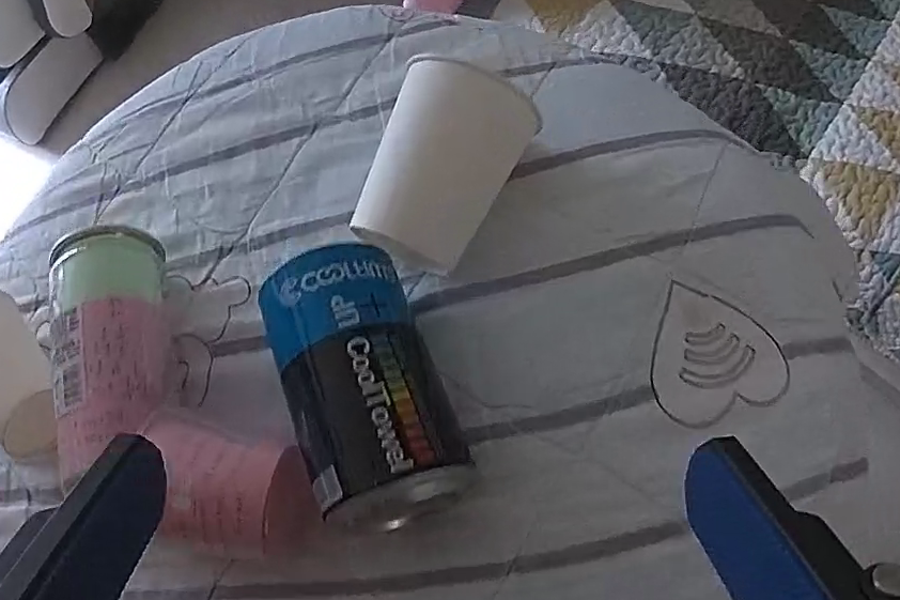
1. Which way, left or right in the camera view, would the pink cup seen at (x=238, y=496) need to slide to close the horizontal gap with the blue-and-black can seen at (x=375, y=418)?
right
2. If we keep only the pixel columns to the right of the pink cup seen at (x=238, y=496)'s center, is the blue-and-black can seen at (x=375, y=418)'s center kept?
yes
